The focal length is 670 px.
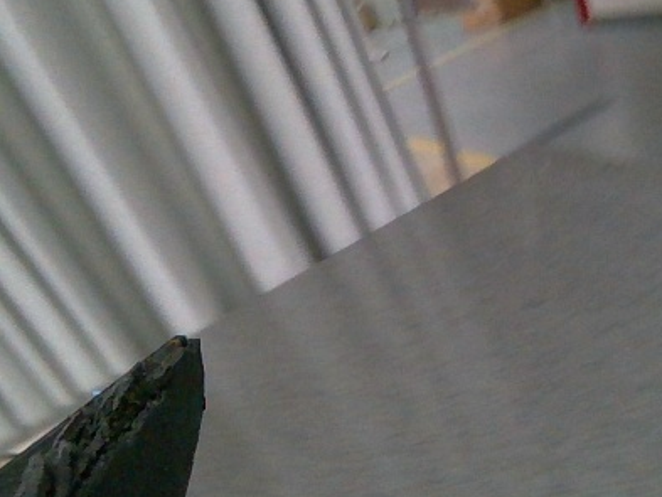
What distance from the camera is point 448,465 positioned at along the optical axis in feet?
1.150

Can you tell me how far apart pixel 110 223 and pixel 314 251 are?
0.192m

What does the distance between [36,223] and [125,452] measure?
0.569 metres

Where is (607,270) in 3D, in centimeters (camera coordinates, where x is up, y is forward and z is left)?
(-1.5, 43.2, -18.4)

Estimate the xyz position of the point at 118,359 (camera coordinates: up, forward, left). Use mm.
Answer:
(-101, 643, 192)

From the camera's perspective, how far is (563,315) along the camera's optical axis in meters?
0.413

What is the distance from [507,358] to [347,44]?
36.6 centimetres

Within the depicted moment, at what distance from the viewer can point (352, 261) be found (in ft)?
2.083

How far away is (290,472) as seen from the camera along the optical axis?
1.339 ft

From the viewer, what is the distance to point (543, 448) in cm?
32.8

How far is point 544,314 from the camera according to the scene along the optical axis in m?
0.424

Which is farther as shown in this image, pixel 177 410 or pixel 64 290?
pixel 64 290

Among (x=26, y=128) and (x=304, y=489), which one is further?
(x=26, y=128)

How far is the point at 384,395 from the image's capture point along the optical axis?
43.1 centimetres

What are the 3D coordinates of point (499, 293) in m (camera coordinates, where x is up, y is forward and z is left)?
(-0.032, 0.471, -0.120)

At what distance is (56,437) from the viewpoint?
0.080m

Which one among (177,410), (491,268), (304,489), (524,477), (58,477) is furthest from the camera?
(491,268)

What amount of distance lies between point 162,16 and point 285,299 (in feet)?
0.915

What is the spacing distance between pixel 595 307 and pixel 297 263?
338 mm

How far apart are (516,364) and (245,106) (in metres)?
0.377

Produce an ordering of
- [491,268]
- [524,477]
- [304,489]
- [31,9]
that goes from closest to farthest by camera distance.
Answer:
[524,477]
[304,489]
[491,268]
[31,9]

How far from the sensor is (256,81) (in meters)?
0.633
